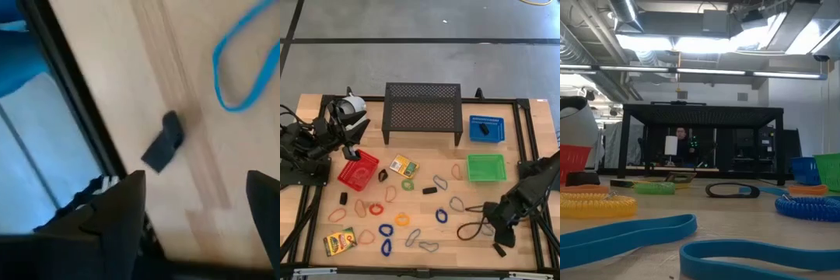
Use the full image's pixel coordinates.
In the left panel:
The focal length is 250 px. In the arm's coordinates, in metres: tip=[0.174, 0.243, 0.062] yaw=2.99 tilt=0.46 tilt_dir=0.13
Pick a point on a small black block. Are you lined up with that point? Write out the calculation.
Small black block: at (163, 143)
Where the gripper would land: (240, 119)
Error right in the image ≈ -0.054 m
Error up in the image ≈ -0.028 m
Image right, in the arm's axes = (cos(yaw), sin(yaw)) = (cos(2.99), sin(2.99)) = (-0.989, 0.151)
Image up, in the arm's axes = (-sin(yaw), cos(yaw)) = (-0.151, -0.989)
Move = error right · image right + error up · image up = -0.054 · (-0.989, 0.151) + (-0.028) · (-0.151, -0.989) = (0.058, 0.020) m
New position = tip + move = (0.174, 0.243) + (0.058, 0.020) = (0.232, 0.263) m
Distance to move = √(0.058² + 0.020²) = 0.061 m
Lined up (within 0.02 m)? 0.061 ≥ 0.02, so no
